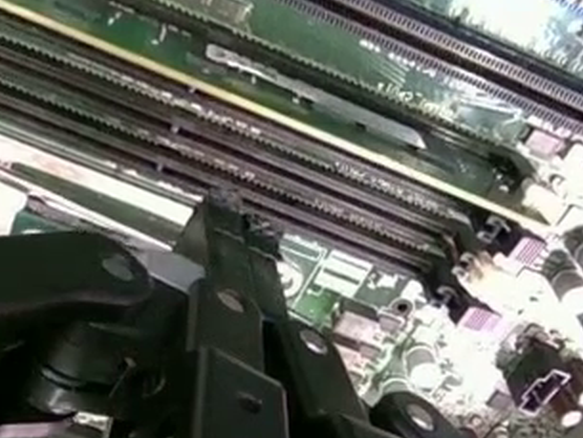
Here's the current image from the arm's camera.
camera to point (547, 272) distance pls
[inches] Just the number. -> 7.9
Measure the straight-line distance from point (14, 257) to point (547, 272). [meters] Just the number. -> 0.143
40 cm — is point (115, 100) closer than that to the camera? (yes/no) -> yes
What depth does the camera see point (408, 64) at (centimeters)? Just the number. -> 17.1
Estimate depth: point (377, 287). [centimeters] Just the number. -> 19.9
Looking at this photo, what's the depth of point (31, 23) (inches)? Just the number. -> 6.2
